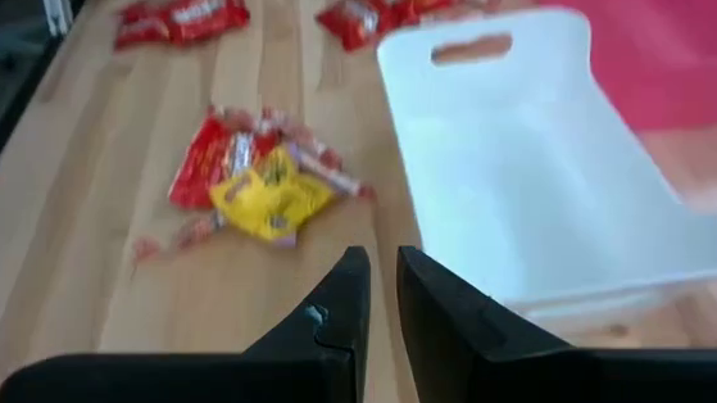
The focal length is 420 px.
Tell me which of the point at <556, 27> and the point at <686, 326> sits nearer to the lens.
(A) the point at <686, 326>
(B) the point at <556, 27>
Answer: A
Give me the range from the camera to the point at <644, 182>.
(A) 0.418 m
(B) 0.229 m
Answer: B
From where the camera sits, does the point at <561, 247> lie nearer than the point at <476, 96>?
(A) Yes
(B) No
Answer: A
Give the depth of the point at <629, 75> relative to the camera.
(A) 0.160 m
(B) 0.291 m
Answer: B
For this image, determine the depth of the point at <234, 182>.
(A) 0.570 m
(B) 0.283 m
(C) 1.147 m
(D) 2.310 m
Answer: B
